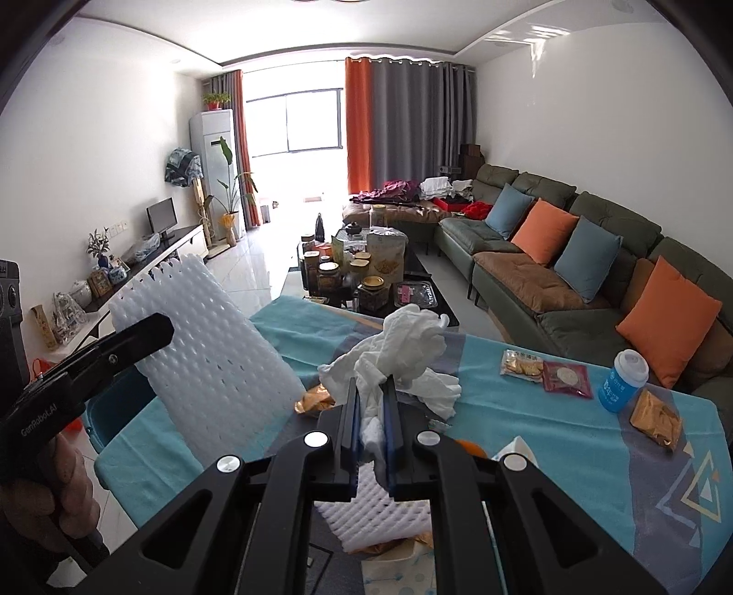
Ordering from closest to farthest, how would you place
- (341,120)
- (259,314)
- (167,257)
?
(259,314) → (167,257) → (341,120)

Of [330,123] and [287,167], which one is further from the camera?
[287,167]

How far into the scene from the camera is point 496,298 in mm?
1433

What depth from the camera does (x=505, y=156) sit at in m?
2.486

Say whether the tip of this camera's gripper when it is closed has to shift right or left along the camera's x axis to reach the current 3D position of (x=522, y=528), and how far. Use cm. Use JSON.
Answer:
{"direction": "right", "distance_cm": 3.1}

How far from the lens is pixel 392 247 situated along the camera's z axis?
1142 mm

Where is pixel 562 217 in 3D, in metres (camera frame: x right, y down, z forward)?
(1.188, -0.611, 1.347)

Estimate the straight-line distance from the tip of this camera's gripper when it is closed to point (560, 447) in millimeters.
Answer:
270

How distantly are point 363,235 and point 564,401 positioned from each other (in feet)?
5.046

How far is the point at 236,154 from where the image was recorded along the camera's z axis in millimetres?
2861

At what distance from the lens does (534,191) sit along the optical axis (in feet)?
5.840

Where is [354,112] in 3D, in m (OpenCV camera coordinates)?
(-0.186, -2.606, 2.890)

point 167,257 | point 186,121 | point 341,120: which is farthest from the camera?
point 341,120

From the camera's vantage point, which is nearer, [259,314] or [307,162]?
[259,314]

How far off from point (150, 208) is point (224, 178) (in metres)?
1.149

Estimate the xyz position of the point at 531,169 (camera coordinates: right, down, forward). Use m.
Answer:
(1.552, -1.420, 2.092)

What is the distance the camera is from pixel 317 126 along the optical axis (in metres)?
3.424

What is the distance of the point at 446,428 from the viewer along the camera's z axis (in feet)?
0.923

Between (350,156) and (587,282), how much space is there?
316.0 cm

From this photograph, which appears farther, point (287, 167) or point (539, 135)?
point (287, 167)

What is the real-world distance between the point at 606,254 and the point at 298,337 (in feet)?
4.783

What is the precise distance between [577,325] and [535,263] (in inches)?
24.24

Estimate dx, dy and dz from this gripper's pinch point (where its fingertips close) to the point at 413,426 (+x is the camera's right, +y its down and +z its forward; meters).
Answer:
(0.013, -0.002, -0.046)

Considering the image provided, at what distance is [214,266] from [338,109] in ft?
9.386

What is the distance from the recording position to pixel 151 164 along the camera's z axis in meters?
1.845

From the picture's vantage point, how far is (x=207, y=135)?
2.394 metres

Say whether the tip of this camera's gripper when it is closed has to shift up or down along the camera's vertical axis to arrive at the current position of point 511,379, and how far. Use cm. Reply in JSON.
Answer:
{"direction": "down", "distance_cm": 4.8}
